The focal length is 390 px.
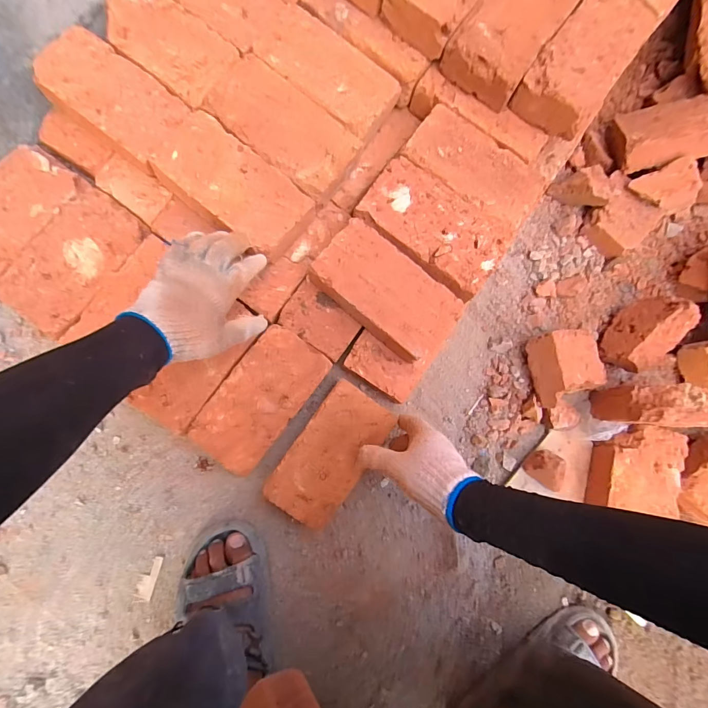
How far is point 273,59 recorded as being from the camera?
55.2 centimetres

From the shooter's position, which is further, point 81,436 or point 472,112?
point 472,112

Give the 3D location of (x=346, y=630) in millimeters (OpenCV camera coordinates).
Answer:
(-12, 391, 511)

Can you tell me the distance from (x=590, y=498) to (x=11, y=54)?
0.969 m

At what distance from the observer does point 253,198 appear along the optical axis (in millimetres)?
511

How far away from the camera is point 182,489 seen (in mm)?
519

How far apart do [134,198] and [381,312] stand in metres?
0.382

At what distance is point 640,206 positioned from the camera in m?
0.638

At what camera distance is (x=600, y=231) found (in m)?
0.646

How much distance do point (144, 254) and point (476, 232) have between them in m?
0.452

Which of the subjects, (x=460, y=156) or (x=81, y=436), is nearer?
(x=81, y=436)

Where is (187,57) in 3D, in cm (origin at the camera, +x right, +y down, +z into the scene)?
(-22.5, -39.2, 53.8)

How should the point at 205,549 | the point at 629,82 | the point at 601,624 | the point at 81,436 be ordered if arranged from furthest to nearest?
1. the point at 629,82
2. the point at 601,624
3. the point at 205,549
4. the point at 81,436

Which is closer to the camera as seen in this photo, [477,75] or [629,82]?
[477,75]

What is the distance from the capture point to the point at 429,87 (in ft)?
1.898

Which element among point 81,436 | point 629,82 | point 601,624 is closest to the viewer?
point 81,436

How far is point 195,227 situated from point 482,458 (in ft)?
1.751

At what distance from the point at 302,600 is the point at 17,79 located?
2.561ft

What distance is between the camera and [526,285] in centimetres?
64.3

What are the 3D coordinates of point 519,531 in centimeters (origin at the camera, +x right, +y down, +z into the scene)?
(15.1, 16.6, 35.2)

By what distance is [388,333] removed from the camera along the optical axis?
1.658ft

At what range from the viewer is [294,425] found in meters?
0.561

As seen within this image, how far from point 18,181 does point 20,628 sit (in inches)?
23.59
